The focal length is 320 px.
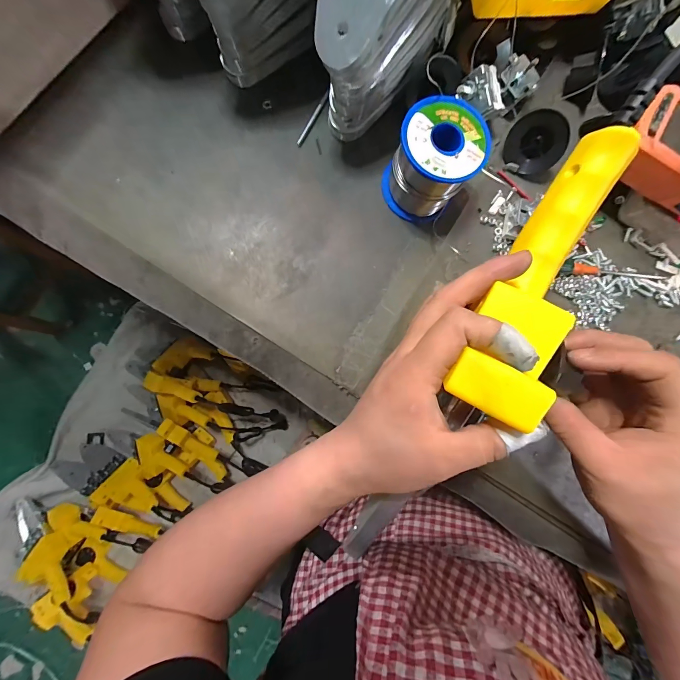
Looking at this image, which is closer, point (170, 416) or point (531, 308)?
point (531, 308)

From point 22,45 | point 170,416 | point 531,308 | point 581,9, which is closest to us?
point 531,308

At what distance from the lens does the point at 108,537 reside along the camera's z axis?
0.838m

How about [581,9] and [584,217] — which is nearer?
[584,217]

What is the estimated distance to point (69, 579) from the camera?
78.3 centimetres

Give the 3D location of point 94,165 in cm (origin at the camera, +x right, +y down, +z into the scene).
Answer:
(-20.1, -14.3, 26.1)

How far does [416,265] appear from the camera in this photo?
10.94 inches

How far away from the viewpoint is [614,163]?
0.556 ft

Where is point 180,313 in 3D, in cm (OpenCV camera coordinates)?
(-14.1, -2.4, 28.0)

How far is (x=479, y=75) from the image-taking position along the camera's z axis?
26.7 cm

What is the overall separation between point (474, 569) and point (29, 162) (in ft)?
1.585

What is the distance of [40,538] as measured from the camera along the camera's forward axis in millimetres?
813

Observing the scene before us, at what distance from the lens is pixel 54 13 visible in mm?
241

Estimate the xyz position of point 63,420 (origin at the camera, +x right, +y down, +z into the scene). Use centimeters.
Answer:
(-80.6, 23.6, 92.9)

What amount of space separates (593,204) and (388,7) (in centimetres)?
16.6

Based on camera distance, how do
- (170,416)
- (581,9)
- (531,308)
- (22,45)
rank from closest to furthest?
(531,308)
(22,45)
(581,9)
(170,416)

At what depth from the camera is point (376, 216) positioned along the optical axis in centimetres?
28.0

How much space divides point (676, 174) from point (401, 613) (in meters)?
0.369

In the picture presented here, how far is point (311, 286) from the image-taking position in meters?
0.269

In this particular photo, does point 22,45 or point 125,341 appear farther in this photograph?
point 125,341

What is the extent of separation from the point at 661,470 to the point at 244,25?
15.77 inches

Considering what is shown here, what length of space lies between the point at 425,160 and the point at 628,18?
0.261m

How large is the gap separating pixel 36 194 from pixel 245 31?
0.210 m
